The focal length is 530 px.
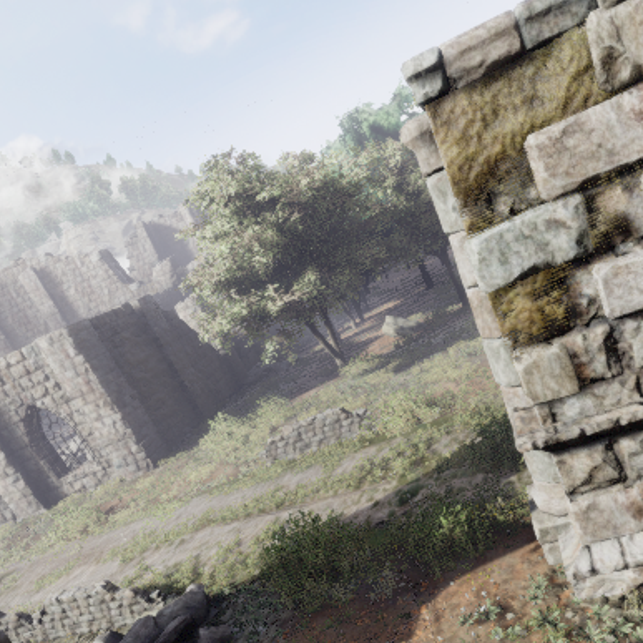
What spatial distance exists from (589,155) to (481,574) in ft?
17.2

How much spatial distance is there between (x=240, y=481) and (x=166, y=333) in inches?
467

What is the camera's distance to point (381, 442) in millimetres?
12489

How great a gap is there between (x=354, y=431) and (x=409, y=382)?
352 cm

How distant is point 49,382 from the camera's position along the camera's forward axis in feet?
66.2

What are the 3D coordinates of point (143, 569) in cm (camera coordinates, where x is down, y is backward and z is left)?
(555, -1186, 391)

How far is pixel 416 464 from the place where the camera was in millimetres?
10615

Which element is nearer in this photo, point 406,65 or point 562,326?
point 406,65

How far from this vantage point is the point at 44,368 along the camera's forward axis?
2005cm

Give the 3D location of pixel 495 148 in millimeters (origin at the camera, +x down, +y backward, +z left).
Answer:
(-1518, -4773, -1571)

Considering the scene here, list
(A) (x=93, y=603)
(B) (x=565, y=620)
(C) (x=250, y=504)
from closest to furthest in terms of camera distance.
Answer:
(B) (x=565, y=620) → (A) (x=93, y=603) → (C) (x=250, y=504)

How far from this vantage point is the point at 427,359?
1786cm

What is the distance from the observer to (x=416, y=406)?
1299 centimetres

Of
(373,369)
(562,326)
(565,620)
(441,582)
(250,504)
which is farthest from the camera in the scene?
(373,369)

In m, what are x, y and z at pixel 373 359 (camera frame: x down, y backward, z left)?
(1.58, -21.06, -2.12)

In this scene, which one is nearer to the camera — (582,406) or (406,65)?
(406,65)

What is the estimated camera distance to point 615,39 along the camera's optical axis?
4258mm

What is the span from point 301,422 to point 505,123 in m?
10.6

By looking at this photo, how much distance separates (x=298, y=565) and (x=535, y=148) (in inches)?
286

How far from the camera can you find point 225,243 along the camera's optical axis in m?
16.7

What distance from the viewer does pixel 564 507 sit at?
6078mm

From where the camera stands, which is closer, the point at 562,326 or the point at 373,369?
the point at 562,326

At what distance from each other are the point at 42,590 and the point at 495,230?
14728 millimetres
